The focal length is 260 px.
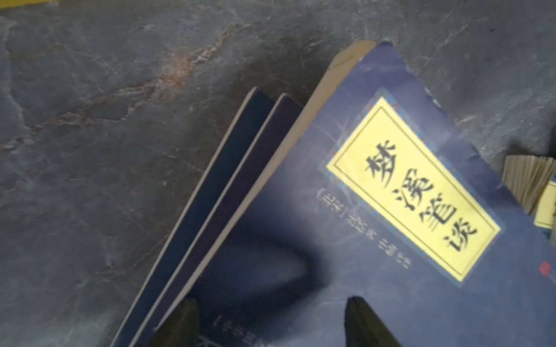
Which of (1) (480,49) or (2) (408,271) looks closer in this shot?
(2) (408,271)

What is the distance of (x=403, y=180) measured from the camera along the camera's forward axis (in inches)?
4.24

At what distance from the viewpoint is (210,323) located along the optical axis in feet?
0.323

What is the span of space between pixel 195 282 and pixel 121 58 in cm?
9.2

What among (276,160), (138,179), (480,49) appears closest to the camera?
(276,160)

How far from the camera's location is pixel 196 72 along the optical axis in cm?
12.0

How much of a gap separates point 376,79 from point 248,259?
76mm

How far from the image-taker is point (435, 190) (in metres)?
0.113

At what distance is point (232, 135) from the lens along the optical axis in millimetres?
113

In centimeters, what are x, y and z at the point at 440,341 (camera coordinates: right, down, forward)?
(7.8, 7.5, 13.2)

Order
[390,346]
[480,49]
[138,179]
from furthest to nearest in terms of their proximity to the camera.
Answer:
[480,49] → [138,179] → [390,346]

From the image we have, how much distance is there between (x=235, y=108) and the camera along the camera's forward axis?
0.127 meters

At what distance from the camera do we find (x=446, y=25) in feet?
0.541

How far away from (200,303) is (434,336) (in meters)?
0.112

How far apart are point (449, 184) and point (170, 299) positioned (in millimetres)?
123

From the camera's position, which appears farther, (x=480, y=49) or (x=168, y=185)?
(x=480, y=49)

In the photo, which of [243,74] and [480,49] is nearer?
[243,74]

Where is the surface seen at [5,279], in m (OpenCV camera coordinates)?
(-0.109, 0.039, 0.102)

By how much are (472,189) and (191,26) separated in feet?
0.467

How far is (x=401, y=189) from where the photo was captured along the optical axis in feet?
0.356

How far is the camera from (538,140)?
20.0 cm

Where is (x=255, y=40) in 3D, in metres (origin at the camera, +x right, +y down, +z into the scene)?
(-0.012, -0.061, 0.128)

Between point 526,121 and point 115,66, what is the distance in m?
0.262
